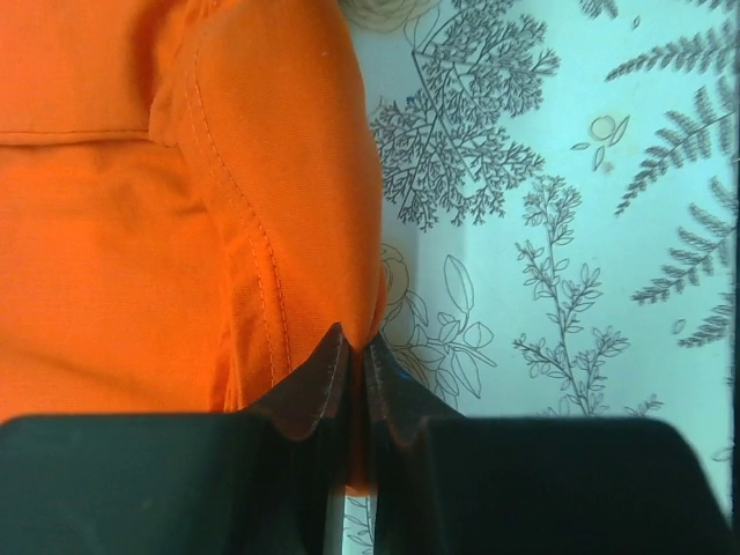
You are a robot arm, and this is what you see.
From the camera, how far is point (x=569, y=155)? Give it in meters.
0.147 m

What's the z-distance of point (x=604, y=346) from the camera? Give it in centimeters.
14.8 cm

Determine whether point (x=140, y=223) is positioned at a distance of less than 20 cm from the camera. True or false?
true

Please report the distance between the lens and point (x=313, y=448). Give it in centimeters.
6.4 cm

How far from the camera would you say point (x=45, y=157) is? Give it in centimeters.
17.5 cm

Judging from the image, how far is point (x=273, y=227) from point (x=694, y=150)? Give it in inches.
5.3 in

